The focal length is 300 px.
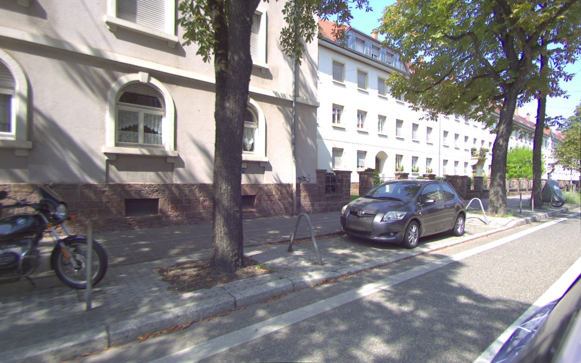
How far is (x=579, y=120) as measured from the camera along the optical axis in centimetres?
2713

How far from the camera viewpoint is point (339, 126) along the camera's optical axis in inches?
836

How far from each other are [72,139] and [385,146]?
22.2 meters

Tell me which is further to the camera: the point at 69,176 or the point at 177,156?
the point at 177,156

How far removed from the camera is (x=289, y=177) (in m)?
10.7

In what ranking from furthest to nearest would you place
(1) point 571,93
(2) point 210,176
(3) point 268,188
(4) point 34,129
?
(1) point 571,93 → (3) point 268,188 → (2) point 210,176 → (4) point 34,129

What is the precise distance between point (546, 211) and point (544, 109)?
16.7 ft

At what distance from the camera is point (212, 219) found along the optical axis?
28.9 ft

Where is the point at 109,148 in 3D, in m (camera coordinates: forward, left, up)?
(7.12, 4.20, 0.69)

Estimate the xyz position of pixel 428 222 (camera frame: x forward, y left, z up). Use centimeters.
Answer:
(708, -334, -101)

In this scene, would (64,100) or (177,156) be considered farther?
(177,156)

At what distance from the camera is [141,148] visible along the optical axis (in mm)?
7572

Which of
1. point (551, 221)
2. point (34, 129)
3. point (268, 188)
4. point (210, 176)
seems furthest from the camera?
point (551, 221)

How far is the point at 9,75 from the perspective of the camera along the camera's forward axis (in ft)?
20.3

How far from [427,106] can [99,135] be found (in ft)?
45.5

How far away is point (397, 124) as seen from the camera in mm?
25819

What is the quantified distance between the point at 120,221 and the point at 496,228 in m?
10.8

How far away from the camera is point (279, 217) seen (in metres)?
9.69

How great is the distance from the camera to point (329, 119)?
20.6 metres

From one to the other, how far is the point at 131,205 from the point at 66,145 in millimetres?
1900

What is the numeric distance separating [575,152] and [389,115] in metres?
14.0

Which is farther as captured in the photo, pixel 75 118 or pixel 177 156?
pixel 177 156

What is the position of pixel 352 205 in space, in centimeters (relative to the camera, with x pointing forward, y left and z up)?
(724, -159, -64)
